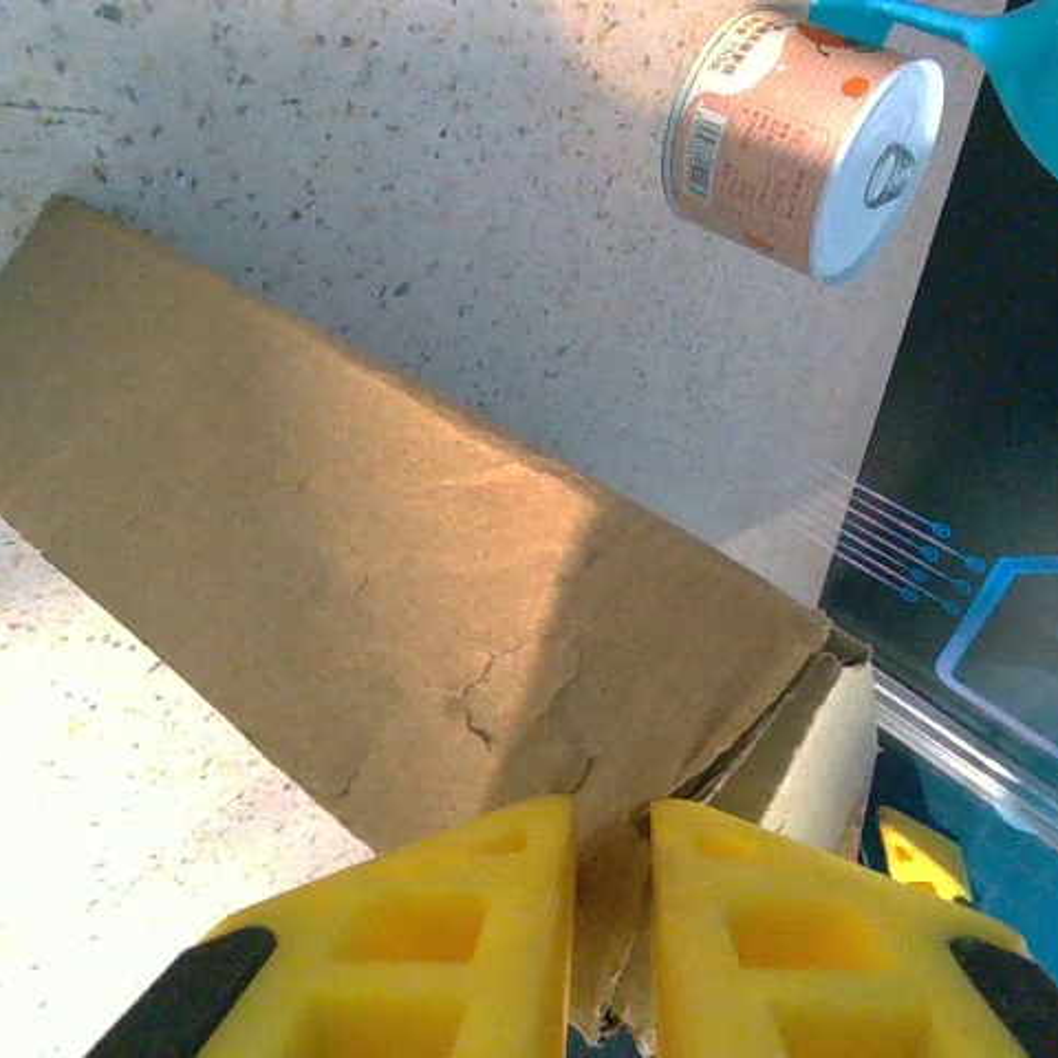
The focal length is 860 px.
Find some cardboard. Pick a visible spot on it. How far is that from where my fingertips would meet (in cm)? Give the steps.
Where the fingertips would meet: pixel (608, 843), depth ≈ 9.3 cm
Cardboard: pixel (444, 627), depth ≈ 11.2 cm
Forward = object depth − fingertip depth = 11.2 − 9.3 = 1.9 cm
Right of the fingertips ≈ -2.1 cm
Down from the fingertips ≈ -2.1 cm
Distance = √(forward² + right² + down²) = √(1.9² + (-2.1)² + (-2.1)²) = 3.5 cm
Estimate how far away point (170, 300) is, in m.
0.140
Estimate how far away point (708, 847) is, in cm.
7.9
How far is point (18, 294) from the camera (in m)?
0.152
